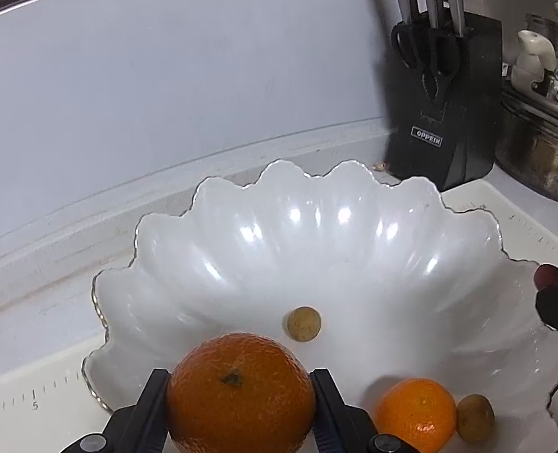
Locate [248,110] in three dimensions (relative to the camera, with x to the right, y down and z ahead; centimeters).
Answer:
(-2.8, -11.7, 33.6)

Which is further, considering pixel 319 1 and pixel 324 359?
pixel 319 1

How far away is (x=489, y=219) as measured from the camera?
0.771 feet

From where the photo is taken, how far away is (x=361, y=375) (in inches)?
8.01

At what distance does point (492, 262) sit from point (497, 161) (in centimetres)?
38.2

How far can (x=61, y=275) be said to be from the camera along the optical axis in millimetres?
278

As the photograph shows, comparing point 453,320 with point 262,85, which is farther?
point 262,85

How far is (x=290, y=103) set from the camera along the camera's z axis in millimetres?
360

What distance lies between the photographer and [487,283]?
8.86 inches

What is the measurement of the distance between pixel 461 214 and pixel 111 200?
299 millimetres

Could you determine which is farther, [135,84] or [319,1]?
[319,1]

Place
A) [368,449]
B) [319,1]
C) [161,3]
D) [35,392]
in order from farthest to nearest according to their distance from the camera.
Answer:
1. [319,1]
2. [161,3]
3. [35,392]
4. [368,449]

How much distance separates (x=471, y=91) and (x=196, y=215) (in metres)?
0.314

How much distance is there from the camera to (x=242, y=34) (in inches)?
11.41

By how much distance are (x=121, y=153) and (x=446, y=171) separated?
34.1 centimetres

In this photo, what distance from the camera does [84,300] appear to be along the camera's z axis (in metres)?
0.261

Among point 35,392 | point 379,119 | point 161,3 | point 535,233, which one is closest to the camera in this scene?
point 35,392

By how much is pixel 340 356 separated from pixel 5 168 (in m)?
0.296

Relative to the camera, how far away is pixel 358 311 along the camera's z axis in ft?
0.818

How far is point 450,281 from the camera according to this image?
0.249 meters

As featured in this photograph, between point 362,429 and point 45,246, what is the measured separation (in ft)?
0.965

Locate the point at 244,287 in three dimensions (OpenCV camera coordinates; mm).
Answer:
(-26, 46, 259)

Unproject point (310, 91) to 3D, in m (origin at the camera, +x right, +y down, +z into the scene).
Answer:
(0.037, -0.149, 0.366)
